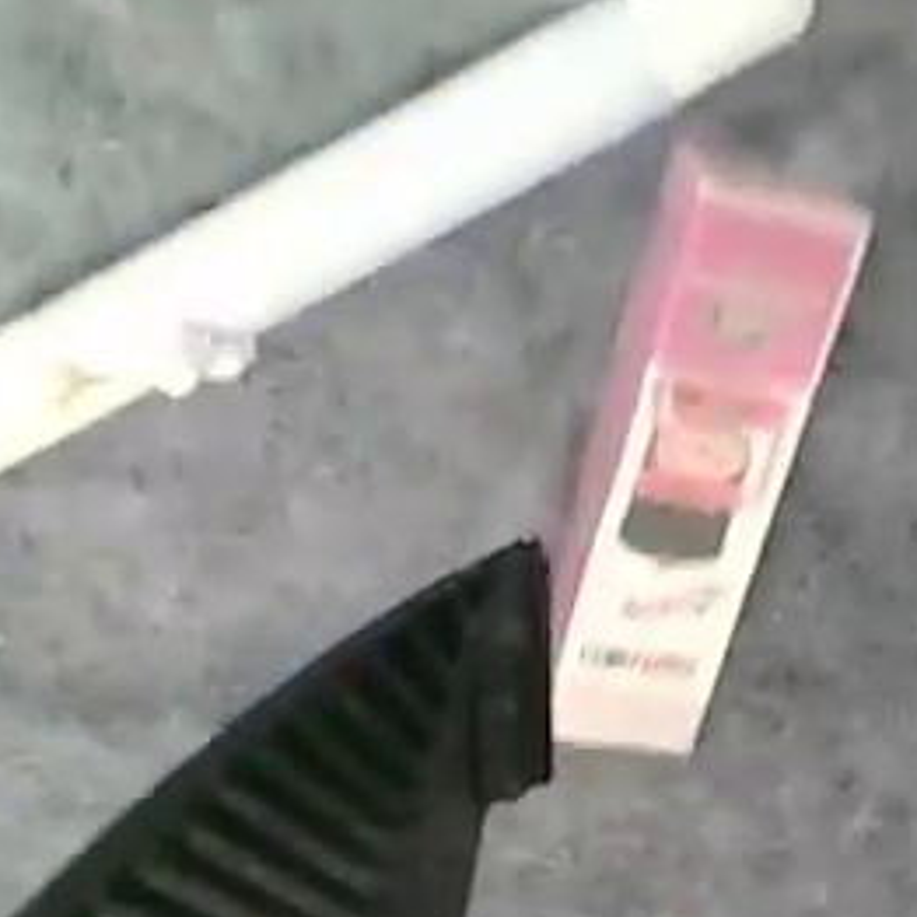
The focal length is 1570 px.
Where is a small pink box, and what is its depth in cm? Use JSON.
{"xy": [740, 295], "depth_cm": 14.7}
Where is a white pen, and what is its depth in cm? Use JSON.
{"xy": [173, 316], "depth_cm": 15.0}
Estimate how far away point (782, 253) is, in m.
0.15
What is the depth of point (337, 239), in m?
0.15
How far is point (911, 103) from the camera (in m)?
0.15
